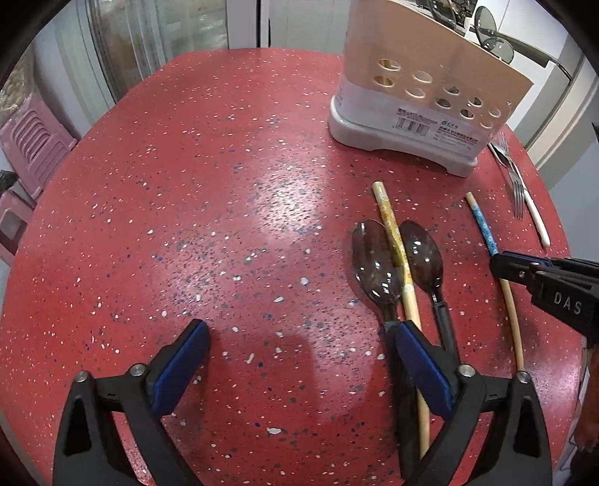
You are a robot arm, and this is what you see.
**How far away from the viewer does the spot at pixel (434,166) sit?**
0.179 m

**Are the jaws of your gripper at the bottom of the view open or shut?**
The jaws are open, with a wide gap between them.

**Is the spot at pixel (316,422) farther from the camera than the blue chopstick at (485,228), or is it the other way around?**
The blue chopstick at (485,228)

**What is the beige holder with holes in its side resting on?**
It is resting on the red speckled table.

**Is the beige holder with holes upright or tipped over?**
The beige holder is standing upright.

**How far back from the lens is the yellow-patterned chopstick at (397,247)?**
0.132 m

